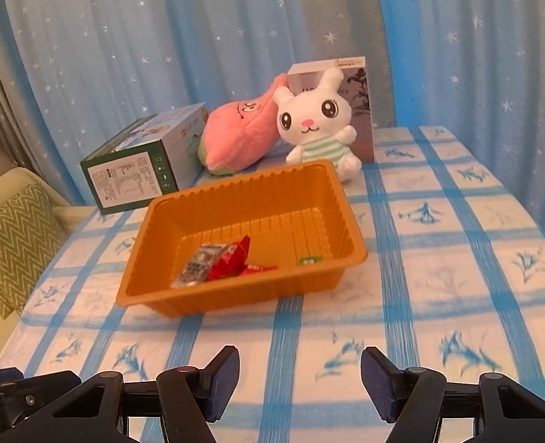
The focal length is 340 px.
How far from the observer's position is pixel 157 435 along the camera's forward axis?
10.53 inches

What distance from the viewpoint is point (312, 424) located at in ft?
0.835

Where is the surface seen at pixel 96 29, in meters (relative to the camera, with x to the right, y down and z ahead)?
(-0.562, -0.625, 0.887)

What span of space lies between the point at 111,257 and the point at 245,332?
309 millimetres

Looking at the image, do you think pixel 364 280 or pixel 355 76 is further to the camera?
pixel 355 76

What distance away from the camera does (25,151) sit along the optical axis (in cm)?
126.2

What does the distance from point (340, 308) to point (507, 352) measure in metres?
0.181

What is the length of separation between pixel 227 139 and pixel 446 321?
0.474m

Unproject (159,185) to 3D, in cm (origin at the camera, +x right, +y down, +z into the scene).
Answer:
(-21.2, -7.1, 63.1)

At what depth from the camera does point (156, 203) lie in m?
0.501

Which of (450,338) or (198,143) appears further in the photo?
(198,143)

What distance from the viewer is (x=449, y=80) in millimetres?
674

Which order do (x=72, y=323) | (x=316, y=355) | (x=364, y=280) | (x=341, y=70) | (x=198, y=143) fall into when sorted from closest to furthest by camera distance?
1. (x=316, y=355)
2. (x=364, y=280)
3. (x=72, y=323)
4. (x=341, y=70)
5. (x=198, y=143)

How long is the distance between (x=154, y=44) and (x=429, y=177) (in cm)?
77.7

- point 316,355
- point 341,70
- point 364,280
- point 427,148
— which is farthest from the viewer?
point 427,148

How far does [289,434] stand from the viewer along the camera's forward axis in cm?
25.1

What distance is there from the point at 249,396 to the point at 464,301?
240 mm

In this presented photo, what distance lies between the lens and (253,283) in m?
0.331

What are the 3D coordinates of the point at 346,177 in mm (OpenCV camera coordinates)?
(112, -69, 529)

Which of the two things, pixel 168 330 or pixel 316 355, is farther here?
pixel 168 330

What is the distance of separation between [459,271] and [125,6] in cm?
101.6

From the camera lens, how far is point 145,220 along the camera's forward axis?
0.472 m

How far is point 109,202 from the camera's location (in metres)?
0.665
